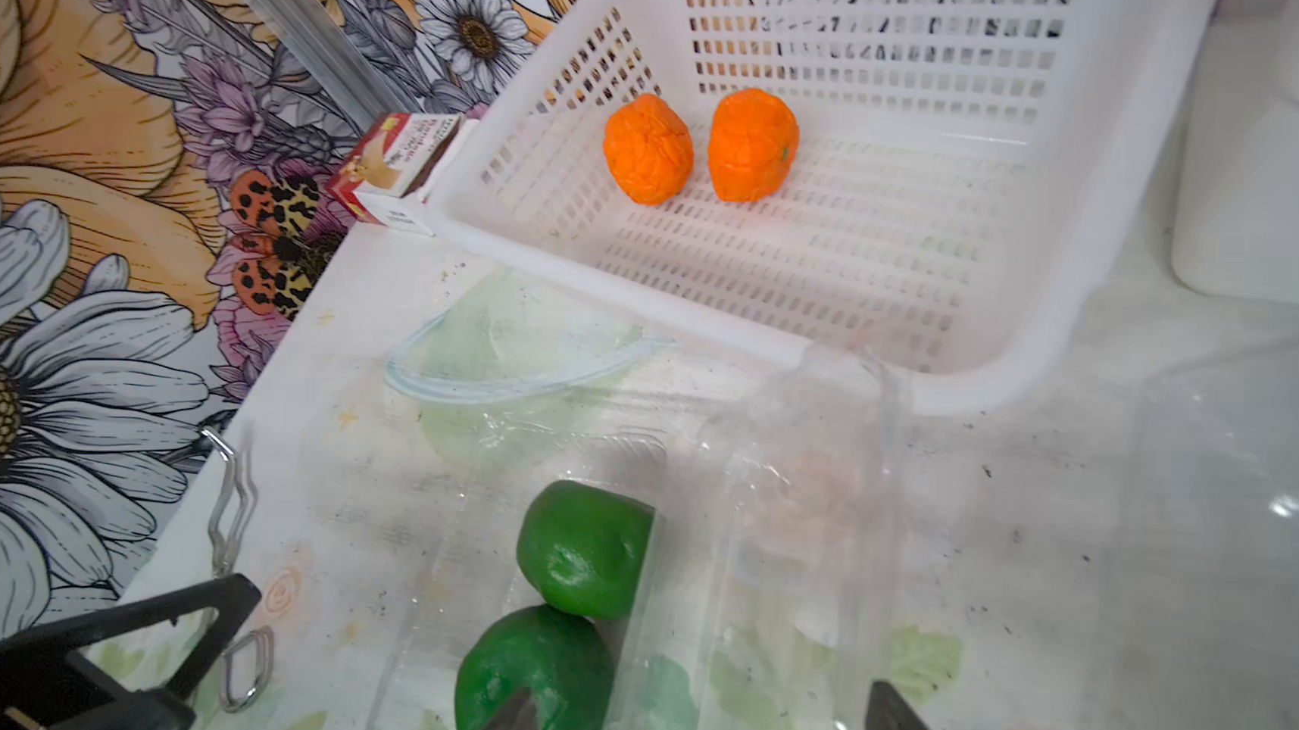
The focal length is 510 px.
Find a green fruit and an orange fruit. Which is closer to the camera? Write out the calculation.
Green fruit: at (541, 650), depth ≈ 22.6 cm
Orange fruit: at (647, 135), depth ≈ 35.3 cm
Compare the depths: 22.6 < 35.3
Closer to the camera: green fruit
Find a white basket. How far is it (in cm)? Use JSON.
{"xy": [975, 76], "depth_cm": 31.2}
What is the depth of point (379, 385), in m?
0.421
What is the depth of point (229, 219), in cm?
51.2
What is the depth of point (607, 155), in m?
0.367
